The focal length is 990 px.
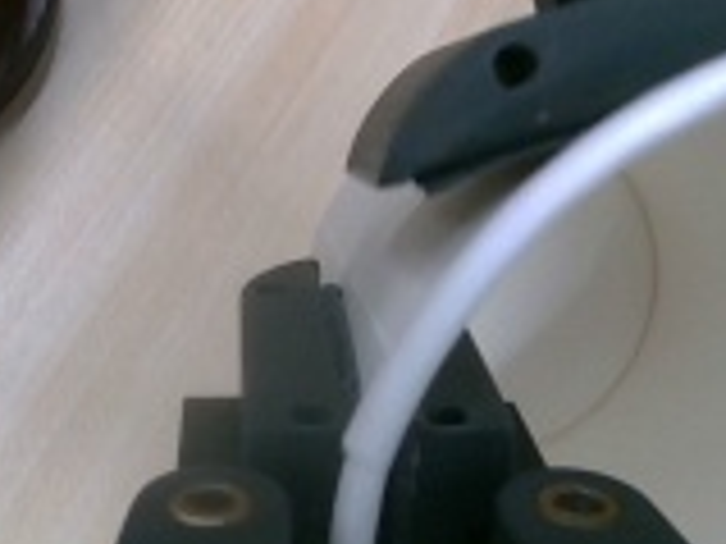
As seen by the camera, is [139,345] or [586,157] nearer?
[586,157]

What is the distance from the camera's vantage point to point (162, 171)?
19.1 cm

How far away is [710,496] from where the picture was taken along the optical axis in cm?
16.4

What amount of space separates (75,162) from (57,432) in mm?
52

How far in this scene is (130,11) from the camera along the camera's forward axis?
0.199 meters

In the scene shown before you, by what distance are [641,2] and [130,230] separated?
4.61 inches

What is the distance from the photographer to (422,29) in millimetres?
220

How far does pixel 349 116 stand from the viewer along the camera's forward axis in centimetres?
20.8

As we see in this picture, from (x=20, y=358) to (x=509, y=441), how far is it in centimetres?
11.9

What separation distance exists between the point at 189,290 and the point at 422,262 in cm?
10.5

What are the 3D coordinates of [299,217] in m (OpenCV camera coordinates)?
(-0.013, -0.011, 0.197)

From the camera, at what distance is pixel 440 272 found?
0.082 metres

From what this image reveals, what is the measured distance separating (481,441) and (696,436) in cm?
10.2

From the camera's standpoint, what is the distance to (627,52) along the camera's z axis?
0.092 meters

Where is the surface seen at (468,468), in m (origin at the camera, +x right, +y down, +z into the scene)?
(0.008, 0.015, 0.077)

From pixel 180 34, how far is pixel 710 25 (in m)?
0.131

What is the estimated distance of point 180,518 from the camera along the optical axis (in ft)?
0.221

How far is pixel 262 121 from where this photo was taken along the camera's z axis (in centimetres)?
20.1

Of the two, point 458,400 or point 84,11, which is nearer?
point 458,400

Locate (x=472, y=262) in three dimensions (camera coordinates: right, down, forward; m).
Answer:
(0.008, -0.001, 0.077)
